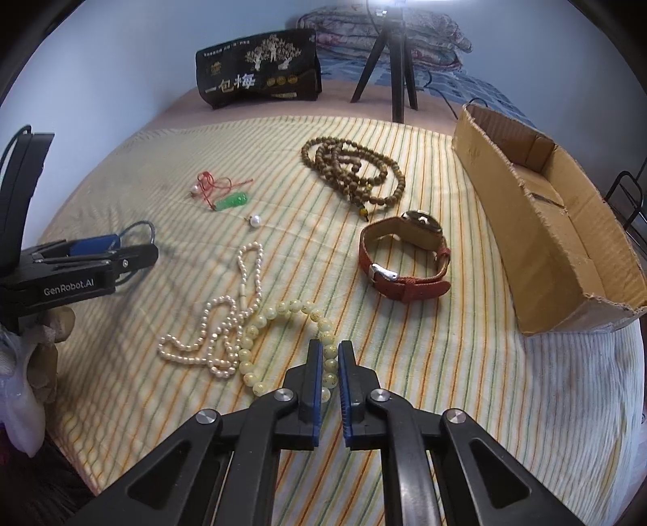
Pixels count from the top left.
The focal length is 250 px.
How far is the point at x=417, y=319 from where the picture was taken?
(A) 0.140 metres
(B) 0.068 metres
(A) 0.140 metres
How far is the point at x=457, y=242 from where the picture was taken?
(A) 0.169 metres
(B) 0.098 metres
(A) 0.169 metres
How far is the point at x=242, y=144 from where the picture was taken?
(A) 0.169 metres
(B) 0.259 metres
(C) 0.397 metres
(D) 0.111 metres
(B) 0.259 metres
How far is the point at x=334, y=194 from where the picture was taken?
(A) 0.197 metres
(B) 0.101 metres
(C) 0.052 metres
(A) 0.197 metres
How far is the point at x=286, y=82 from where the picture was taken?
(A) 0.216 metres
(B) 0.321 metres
(B) 0.321 metres
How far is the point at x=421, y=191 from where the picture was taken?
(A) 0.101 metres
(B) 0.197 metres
(B) 0.197 metres
